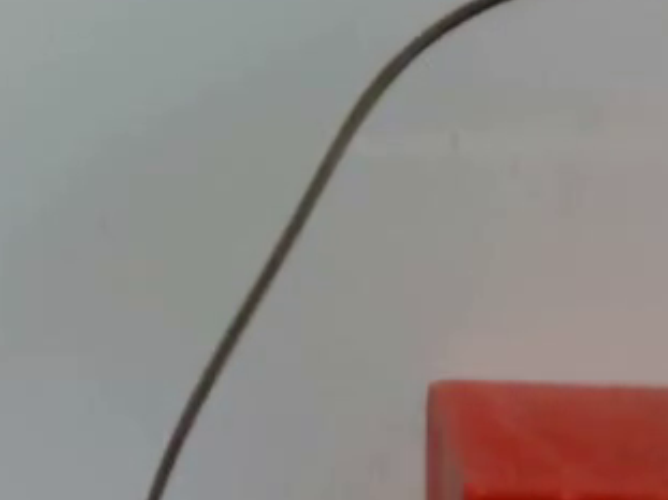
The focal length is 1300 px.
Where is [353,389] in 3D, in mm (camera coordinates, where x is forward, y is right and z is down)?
(144, 2, 15)

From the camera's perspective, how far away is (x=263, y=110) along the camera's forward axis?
143 mm

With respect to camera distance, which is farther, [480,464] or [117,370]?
[117,370]

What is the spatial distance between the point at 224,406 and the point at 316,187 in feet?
0.086

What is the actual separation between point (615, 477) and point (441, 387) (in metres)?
0.046

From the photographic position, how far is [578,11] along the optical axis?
0.143 meters

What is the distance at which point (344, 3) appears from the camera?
0.143 meters

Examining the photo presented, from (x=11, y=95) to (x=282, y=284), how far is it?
0.120ft

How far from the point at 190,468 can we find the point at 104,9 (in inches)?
2.03

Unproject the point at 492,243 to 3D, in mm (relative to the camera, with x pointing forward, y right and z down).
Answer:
(144, 17, -1)

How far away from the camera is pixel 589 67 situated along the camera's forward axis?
14.3 centimetres

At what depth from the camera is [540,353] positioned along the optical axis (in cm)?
14.4

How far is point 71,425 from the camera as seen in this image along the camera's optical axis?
144mm

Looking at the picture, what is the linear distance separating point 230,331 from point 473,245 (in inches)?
1.10

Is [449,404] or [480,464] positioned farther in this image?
[449,404]

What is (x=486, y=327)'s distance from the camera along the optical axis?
0.144 m

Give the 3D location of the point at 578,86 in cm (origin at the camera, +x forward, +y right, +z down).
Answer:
(14.3, 2.6, -1.7)

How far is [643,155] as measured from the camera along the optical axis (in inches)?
5.66

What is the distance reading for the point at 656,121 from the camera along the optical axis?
0.144 meters
